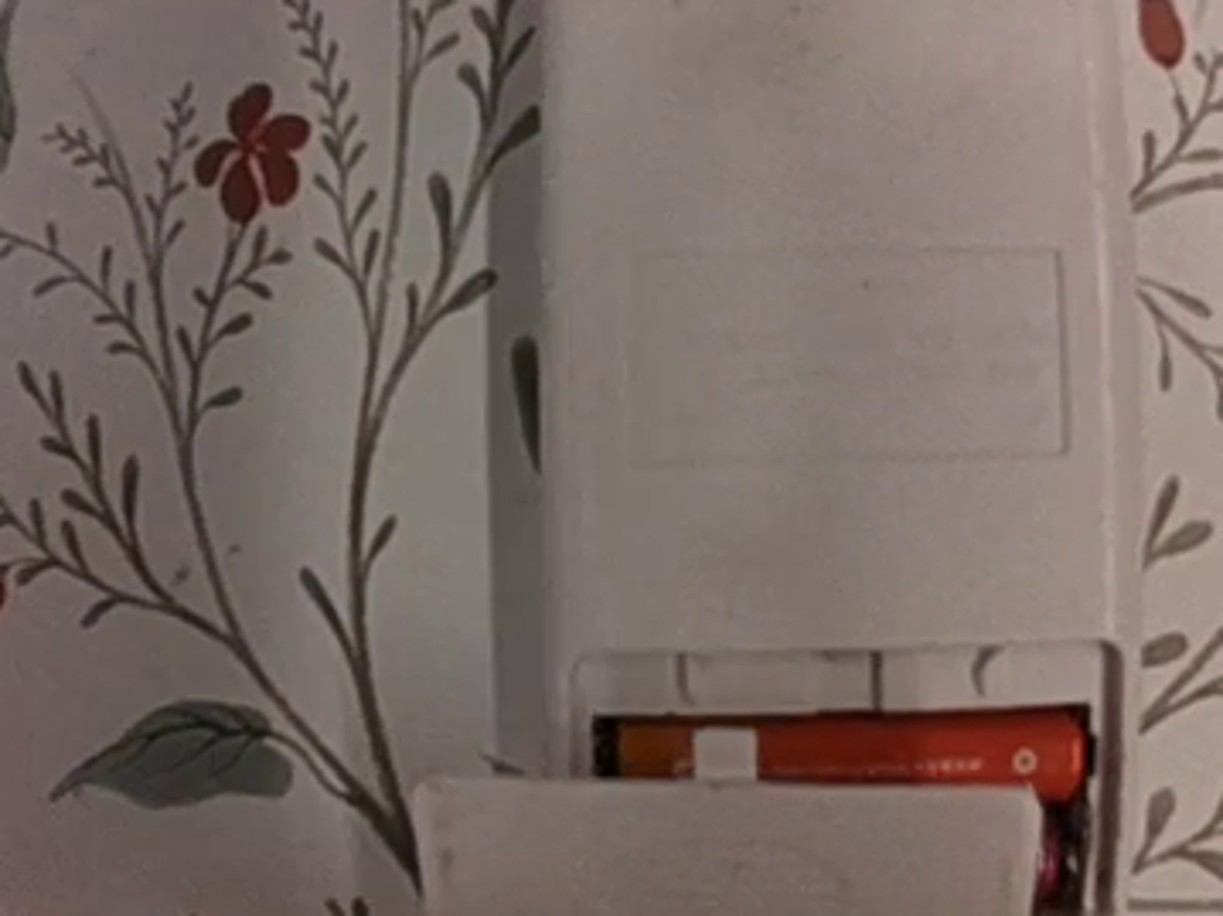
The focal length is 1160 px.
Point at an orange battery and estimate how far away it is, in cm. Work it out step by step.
Pixel: (955, 747)
Edges: (611, 755), (1085, 755)
Size in the image = 1085 - 611 = 474 px
Actual size ≈ 4.2 cm
Distance = focal length × actual size / size in the image = 1160 × 4.2 / 474 = 10.3 cm
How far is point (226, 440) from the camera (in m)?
0.117
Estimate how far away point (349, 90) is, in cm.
11.8
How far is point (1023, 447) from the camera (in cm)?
9.7
